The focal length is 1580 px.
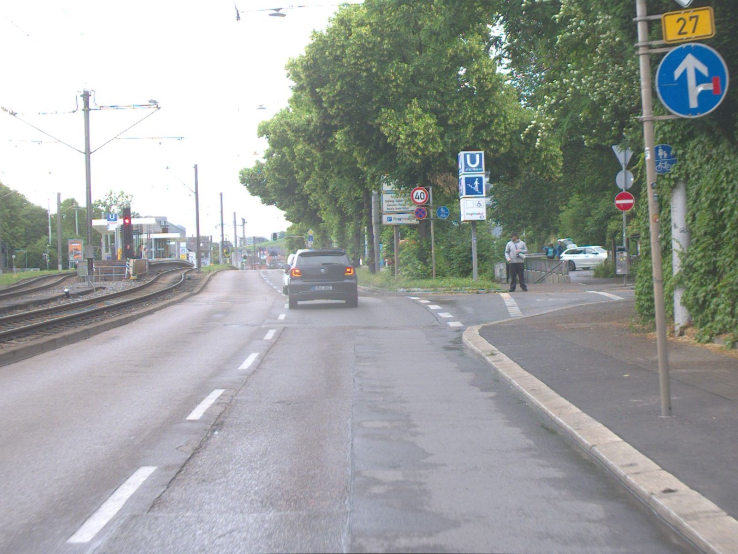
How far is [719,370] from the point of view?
16865 mm

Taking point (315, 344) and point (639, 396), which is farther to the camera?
point (315, 344)

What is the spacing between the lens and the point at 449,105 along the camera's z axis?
5301 centimetres

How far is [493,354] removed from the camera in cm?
2216

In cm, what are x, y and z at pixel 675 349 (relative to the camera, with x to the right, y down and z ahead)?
(394, 92, 2037)

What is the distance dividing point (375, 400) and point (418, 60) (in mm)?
39346

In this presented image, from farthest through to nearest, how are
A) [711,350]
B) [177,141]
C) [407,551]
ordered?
1. [177,141]
2. [711,350]
3. [407,551]

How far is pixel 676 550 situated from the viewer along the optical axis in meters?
8.57

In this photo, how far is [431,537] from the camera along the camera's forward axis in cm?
875

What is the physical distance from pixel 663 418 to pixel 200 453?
12.9ft

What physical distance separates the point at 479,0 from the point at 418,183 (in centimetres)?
2968

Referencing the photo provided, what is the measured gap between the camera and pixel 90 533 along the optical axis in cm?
892

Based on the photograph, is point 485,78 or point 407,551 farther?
point 485,78

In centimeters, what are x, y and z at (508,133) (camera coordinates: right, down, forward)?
(466, -476, 5280)

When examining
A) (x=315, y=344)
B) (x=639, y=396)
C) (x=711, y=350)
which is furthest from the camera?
(x=315, y=344)

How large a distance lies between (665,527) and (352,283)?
27.5m

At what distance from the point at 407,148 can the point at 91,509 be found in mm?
46406

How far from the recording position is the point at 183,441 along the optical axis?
1308 cm

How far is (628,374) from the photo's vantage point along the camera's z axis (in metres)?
17.1

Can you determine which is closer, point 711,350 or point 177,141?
point 711,350

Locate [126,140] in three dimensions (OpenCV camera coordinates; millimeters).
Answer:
(-9645, -5382, 62898)

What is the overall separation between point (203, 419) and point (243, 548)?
634 centimetres

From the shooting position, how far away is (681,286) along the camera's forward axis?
2302cm
